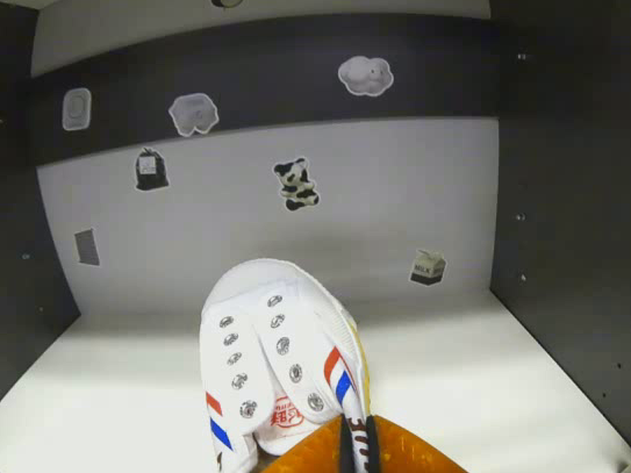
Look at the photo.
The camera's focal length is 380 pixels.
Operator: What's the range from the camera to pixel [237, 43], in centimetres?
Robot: about 29.3 centimetres
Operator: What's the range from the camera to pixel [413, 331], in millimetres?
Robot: about 325 millimetres
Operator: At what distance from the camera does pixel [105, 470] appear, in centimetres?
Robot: about 17.4 centimetres
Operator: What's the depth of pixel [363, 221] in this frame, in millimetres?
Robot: about 357 millimetres
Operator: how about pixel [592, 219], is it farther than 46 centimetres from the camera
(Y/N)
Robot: N
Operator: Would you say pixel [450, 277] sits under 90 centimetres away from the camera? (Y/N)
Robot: Y
